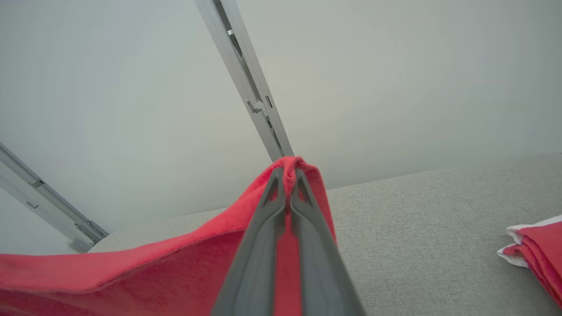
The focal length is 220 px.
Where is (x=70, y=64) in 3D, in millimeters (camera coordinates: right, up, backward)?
(-583, 260, -571)

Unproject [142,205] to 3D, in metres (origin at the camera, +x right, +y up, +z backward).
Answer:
(-0.577, -0.195, -0.891)

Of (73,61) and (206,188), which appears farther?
(206,188)

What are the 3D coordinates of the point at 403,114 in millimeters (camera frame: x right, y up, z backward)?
(327, 117, -579)

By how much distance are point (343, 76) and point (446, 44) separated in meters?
0.23

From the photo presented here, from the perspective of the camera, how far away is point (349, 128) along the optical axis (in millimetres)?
618

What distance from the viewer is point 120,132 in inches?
27.17

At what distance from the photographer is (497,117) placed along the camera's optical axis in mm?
556

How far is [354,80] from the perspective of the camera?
1.793 feet

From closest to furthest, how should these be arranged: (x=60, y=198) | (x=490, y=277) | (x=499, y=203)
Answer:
(x=490, y=277) < (x=499, y=203) < (x=60, y=198)

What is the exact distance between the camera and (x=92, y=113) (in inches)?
25.87

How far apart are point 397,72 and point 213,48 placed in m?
0.45

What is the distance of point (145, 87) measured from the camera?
597 mm

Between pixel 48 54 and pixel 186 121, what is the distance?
0.41 meters

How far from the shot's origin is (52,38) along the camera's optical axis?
53.4 centimetres

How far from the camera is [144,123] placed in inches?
26.13

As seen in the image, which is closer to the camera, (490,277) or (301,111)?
(490,277)

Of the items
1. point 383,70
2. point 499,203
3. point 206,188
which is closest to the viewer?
point 499,203

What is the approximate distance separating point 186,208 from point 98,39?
614 millimetres

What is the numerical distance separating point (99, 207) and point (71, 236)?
20.8 centimetres

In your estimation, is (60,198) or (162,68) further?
(60,198)

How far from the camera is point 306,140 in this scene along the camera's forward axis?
655 mm

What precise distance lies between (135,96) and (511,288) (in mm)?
829
